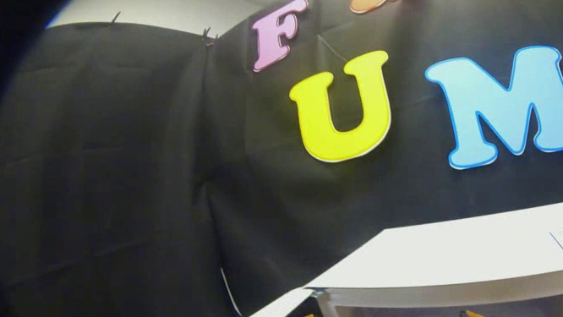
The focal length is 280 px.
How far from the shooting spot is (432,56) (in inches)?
22.69

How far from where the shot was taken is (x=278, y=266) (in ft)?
2.56

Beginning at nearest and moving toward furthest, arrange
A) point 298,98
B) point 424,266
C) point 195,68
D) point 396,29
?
1. point 424,266
2. point 396,29
3. point 298,98
4. point 195,68

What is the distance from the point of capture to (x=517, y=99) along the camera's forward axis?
1.415 feet

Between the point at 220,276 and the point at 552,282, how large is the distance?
99.2 centimetres

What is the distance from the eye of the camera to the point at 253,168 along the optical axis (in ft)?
2.92

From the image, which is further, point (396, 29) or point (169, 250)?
point (169, 250)

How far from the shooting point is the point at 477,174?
18.86 inches

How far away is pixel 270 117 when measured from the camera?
88.5 centimetres

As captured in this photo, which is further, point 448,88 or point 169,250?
point 169,250

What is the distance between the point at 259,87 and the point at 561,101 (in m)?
0.88

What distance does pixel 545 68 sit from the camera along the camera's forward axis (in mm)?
385

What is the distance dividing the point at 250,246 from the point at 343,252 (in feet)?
1.07

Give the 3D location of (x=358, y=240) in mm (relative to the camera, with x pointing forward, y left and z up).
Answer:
(644, -186, -235)

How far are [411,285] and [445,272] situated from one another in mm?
32

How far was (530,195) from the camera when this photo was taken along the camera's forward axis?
15.48 inches

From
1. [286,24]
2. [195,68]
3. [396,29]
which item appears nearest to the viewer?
[396,29]

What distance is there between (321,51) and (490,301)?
84.4cm

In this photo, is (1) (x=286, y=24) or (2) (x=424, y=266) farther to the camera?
(1) (x=286, y=24)

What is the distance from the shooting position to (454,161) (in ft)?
1.69

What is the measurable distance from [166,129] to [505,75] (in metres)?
1.04

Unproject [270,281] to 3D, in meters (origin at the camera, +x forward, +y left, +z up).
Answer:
(0.791, 0.058, -0.427)

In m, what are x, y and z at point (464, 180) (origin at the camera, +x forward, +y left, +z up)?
(0.496, -0.385, -0.043)
